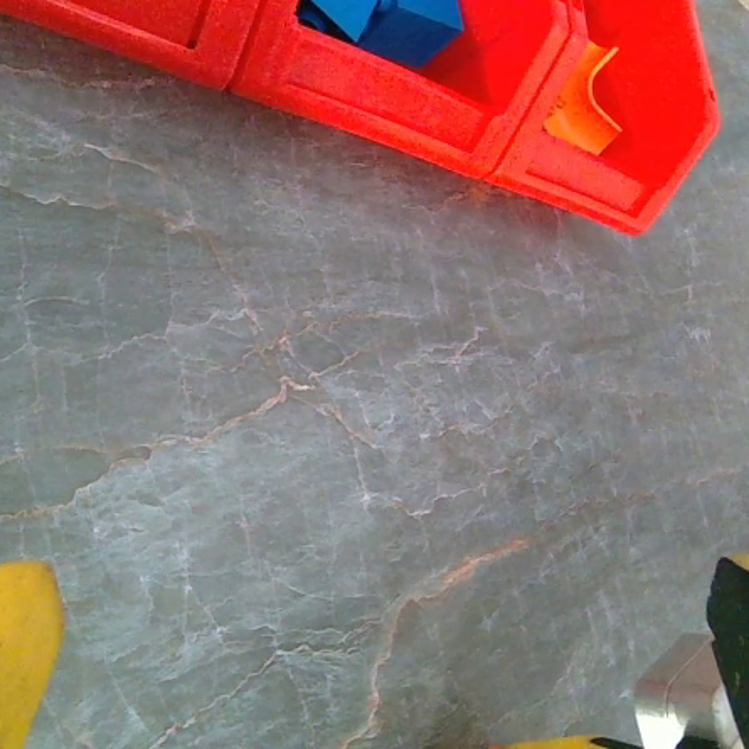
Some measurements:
Suppose you drive the end effector forward by 14 cm. Would you still come up short of the blue lego seen at x=416, y=21? yes
Operator check: the blue lego seen at x=416, y=21 left or right of TCP? Use a full sentence. The side of the gripper that the blue lego seen at x=416, y=21 is on is the right.
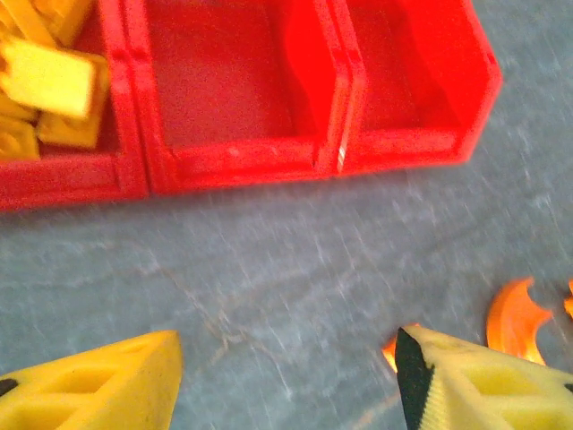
Suppose you drive the end effector forward by 20 cm. Would you still come up short of the yellow lego seen at x=48, y=80? no
Operator check: the yellow lego seen at x=48, y=80 left or right of TCP? Use a full sentence. The side of the gripper that the yellow lego seen at x=48, y=80 is on is the left.
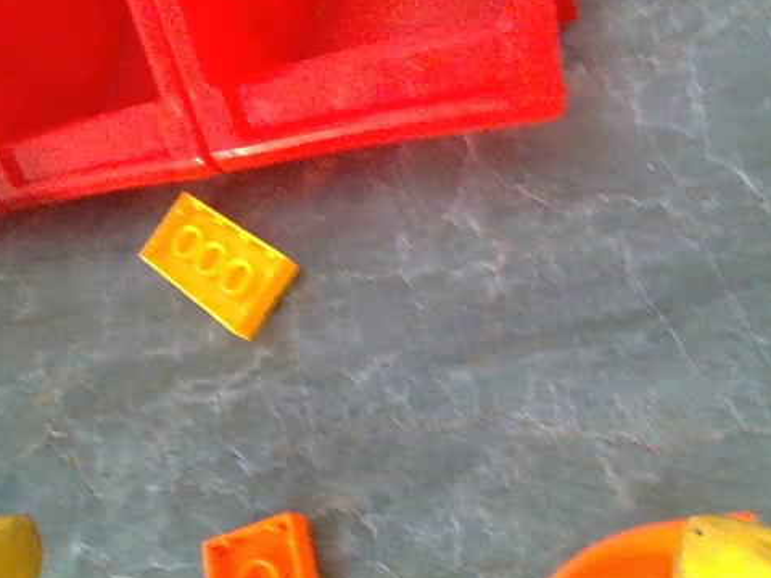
Suppose you drive the end effector forward by 9 cm. Would you still come up short of the yellow lego seen at x=213, y=260? yes
Operator check: the orange square brick seen at x=259, y=565 left or right of TCP? Use a full sentence. The side of the gripper that the orange square brick seen at x=259, y=565 is on is the left.
